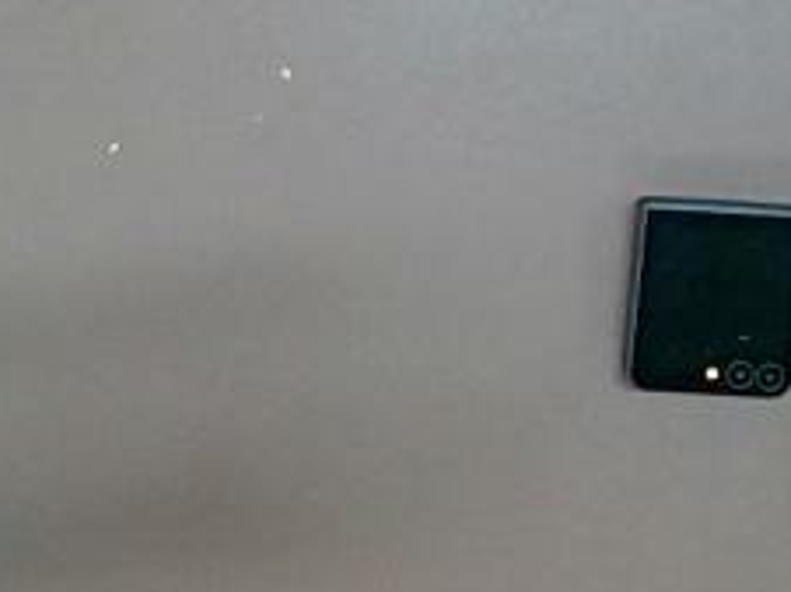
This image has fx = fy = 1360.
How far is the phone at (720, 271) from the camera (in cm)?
59.5
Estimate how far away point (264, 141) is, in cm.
58.4
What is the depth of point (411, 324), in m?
0.598
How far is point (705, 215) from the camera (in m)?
0.575
